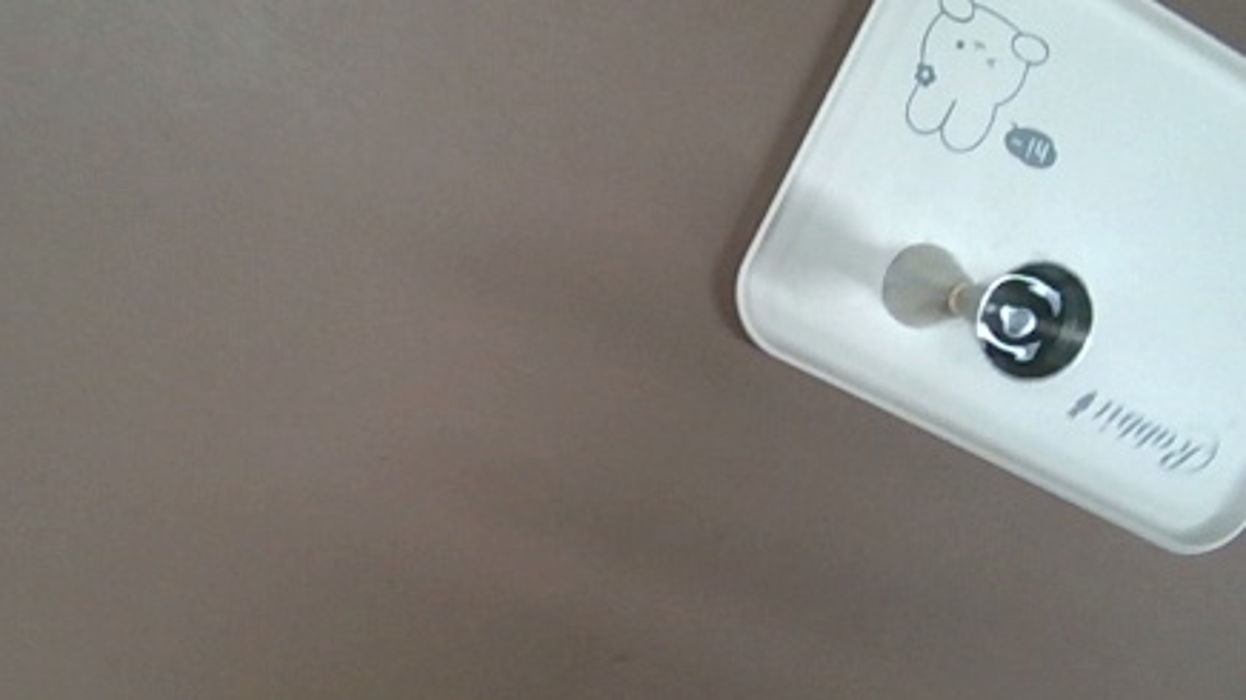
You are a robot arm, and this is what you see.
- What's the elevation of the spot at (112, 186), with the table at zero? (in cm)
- 0.0 cm.
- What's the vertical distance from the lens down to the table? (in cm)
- 51.2 cm.
